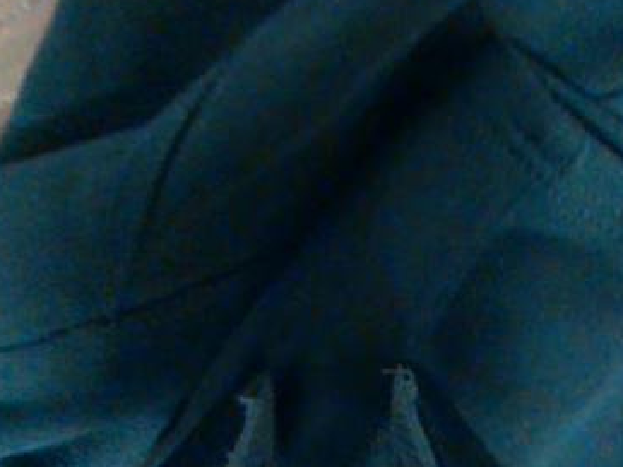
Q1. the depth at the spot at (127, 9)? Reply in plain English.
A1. Approximately 0.101 meters.

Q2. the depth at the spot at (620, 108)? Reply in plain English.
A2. Approximately 0.101 meters.

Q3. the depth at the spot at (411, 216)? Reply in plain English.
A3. Approximately 0.105 meters.

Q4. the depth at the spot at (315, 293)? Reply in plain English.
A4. Approximately 0.108 meters.

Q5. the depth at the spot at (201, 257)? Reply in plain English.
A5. Approximately 0.108 meters.

